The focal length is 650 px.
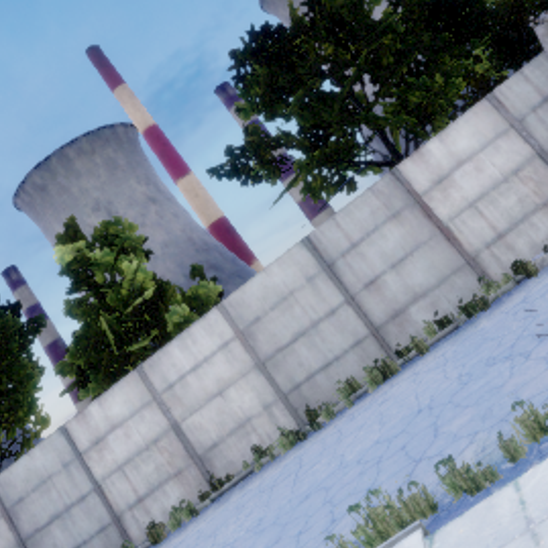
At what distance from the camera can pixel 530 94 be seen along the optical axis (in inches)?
616

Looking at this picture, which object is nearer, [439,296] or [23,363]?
[439,296]

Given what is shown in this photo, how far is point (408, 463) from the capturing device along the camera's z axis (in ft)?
31.7

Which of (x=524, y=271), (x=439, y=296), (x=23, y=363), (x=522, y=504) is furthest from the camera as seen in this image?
(x=23, y=363)

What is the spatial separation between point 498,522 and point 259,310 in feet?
37.6

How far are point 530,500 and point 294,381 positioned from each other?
11.3 m

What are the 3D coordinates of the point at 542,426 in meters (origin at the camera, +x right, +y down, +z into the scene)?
(2.68, 1.43, 7.37)

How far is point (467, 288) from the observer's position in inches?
649

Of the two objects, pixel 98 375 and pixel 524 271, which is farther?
pixel 98 375

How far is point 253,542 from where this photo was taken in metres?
11.5

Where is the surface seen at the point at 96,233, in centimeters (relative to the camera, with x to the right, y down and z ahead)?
(-585, -143, 2115)

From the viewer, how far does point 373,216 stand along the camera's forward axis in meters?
16.9

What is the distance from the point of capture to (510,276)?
1592 centimetres

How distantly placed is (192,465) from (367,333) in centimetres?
584

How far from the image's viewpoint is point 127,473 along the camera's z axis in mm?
18896

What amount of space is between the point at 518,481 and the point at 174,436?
42.0 ft

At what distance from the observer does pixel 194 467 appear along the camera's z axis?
1845 cm

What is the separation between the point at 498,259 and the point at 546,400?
28.0 feet

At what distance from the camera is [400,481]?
9242mm

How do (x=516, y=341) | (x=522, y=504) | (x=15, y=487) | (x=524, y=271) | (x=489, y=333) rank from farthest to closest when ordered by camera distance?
(x=15, y=487) > (x=524, y=271) > (x=489, y=333) > (x=516, y=341) > (x=522, y=504)

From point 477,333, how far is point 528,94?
6.07m

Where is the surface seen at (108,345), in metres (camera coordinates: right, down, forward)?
(-4.90, 1.92, 19.64)
